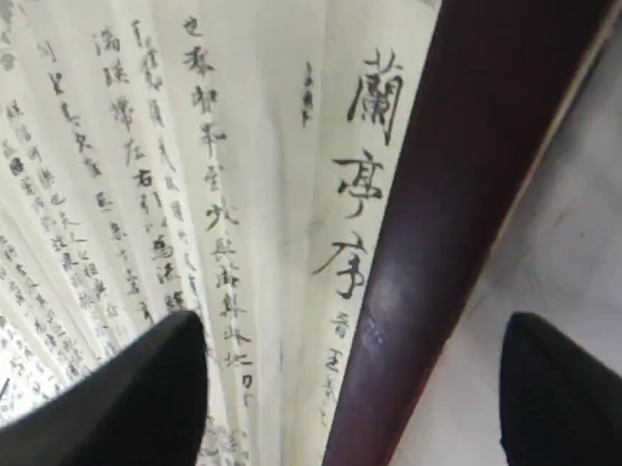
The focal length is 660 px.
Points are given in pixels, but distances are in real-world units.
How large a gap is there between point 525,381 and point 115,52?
0.164 m

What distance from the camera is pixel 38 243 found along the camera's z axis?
0.333 meters

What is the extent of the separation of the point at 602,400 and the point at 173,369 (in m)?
0.061

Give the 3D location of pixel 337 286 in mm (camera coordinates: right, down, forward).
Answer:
(7, 14, 174)

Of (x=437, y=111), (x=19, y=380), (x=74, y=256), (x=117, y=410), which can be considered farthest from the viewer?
(x=19, y=380)

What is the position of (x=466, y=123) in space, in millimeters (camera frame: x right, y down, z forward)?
(28, -19, 116)

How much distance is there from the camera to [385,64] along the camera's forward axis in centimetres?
14.2

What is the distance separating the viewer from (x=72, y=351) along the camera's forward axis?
0.360 meters

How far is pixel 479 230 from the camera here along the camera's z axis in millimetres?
122

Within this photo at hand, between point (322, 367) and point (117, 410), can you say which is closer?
point (117, 410)

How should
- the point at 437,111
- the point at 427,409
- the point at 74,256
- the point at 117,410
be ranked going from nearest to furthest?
the point at 117,410, the point at 437,111, the point at 427,409, the point at 74,256

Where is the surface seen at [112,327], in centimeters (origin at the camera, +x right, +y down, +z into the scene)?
(-8.8, 4.2, 30.6)

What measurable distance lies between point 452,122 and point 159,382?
66 mm

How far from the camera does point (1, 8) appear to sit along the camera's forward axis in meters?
0.252

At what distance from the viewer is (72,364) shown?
0.367 metres

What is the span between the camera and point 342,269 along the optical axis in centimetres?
17.0

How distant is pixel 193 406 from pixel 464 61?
0.245 feet

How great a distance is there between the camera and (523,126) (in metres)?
0.109

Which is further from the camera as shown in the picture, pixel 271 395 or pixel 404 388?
pixel 271 395

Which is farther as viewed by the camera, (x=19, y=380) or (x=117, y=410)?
(x=19, y=380)

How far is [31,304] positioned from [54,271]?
46 mm

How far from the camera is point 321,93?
0.511ft

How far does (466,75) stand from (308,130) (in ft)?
0.184
